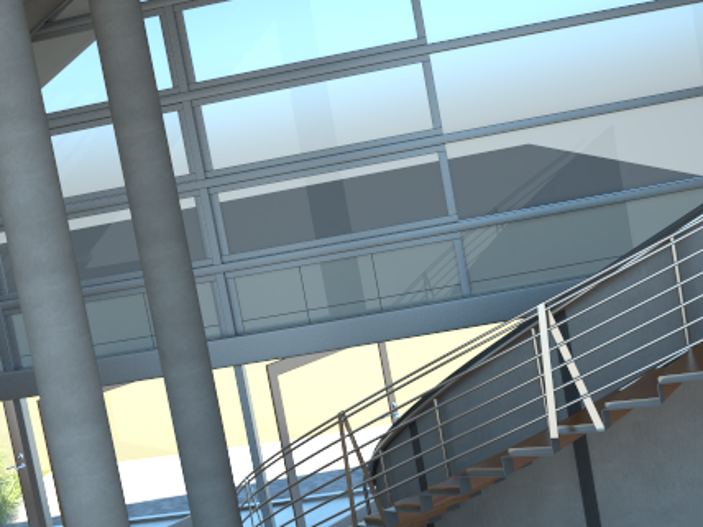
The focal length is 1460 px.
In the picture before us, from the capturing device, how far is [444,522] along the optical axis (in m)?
11.2

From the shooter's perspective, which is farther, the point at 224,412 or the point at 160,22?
the point at 224,412

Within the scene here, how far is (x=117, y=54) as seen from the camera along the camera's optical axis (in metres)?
10.8

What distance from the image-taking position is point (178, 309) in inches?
431

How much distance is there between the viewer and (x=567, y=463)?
10091 mm

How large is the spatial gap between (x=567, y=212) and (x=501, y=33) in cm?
188

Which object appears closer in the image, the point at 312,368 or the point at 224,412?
the point at 312,368

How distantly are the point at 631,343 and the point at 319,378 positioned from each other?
6008 millimetres

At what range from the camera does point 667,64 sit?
14.4 metres

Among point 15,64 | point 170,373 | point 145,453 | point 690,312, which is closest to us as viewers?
point 15,64

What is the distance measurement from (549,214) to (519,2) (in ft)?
6.86

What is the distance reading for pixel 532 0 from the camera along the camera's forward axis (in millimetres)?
14409

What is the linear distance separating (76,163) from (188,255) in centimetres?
457

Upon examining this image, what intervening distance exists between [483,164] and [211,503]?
5.11 m

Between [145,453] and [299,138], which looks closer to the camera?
[299,138]

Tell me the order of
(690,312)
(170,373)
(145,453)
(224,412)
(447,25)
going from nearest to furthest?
1. (690,312)
2. (170,373)
3. (447,25)
4. (145,453)
5. (224,412)

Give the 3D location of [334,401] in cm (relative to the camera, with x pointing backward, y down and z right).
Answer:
(-1541, 147, -18)

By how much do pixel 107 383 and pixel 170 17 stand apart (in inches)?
150

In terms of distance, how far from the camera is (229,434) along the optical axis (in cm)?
2264

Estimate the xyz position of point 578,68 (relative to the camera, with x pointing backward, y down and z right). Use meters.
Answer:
(-14.44, -1.91, 2.23)

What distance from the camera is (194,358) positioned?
1100 centimetres

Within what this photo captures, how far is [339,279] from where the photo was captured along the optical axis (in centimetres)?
1483

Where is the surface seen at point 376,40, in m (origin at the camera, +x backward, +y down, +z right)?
(-14.56, -2.21, 0.25)
